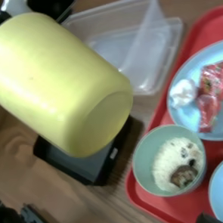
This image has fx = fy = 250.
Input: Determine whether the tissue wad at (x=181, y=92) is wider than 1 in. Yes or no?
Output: Yes.
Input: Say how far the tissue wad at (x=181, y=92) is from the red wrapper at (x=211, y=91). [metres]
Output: 0.048 m.
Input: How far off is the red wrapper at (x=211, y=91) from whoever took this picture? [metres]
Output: 0.414 m.
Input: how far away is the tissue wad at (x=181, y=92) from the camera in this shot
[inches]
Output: 16.6 in.
